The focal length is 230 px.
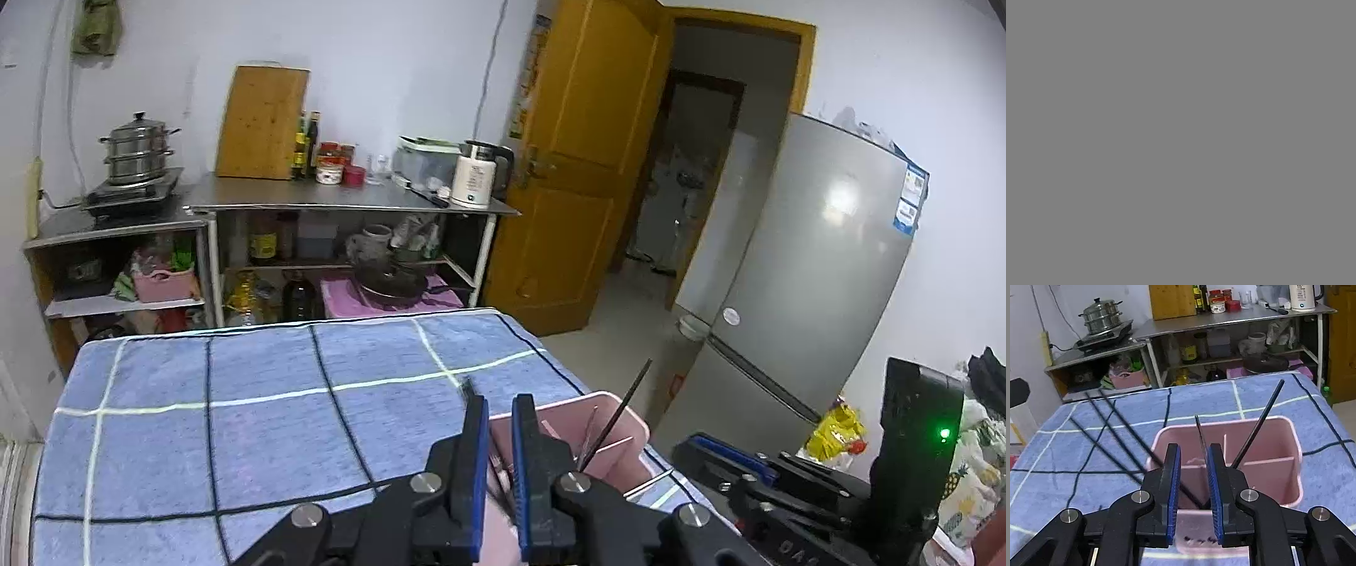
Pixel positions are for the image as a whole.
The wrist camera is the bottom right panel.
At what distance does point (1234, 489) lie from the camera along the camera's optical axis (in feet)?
0.294

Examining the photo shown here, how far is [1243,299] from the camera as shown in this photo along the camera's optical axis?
4.555 ft

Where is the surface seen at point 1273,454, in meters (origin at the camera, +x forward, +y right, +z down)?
(0.262, 0.106, 0.037)

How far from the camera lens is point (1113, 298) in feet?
4.877

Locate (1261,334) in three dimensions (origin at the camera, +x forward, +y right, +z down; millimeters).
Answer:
(1477, 547, -630)

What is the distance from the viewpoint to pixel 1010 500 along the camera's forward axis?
0.395 m

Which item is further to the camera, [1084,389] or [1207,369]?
[1207,369]

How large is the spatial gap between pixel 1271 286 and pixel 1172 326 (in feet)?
2.172

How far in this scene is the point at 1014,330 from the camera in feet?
3.387

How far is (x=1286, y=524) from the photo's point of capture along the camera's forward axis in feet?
0.228

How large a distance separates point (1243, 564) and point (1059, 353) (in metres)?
1.681

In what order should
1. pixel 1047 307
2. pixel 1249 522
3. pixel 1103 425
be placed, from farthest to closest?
pixel 1047 307 > pixel 1103 425 > pixel 1249 522

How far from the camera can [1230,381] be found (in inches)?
23.21

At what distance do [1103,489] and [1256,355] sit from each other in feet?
4.334

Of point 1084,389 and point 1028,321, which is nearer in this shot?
point 1028,321

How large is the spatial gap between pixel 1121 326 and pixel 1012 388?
137.5 cm

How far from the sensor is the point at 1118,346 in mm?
1261
